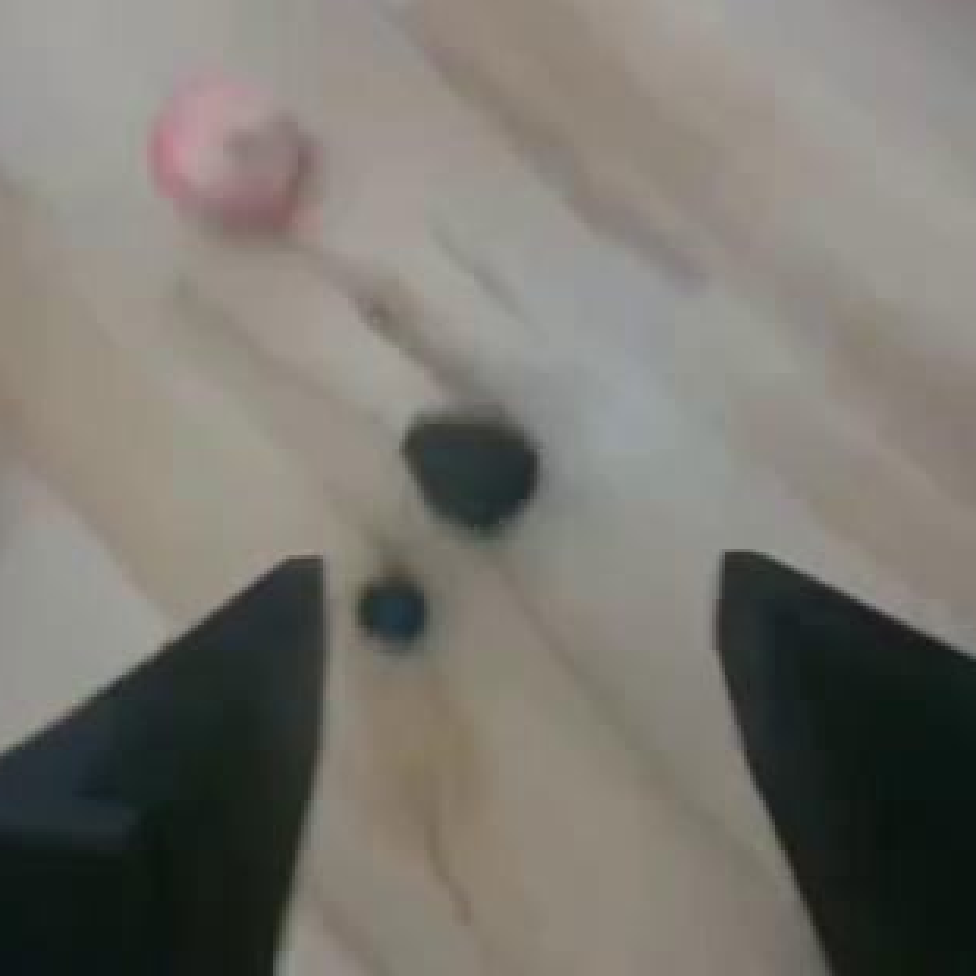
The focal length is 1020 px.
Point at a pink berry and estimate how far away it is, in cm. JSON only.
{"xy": [230, 145], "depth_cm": 20.5}
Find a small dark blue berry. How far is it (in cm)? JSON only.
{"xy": [393, 610], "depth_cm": 20.3}
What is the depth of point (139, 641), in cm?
22.1
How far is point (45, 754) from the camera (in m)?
0.064
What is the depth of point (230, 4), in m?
0.232
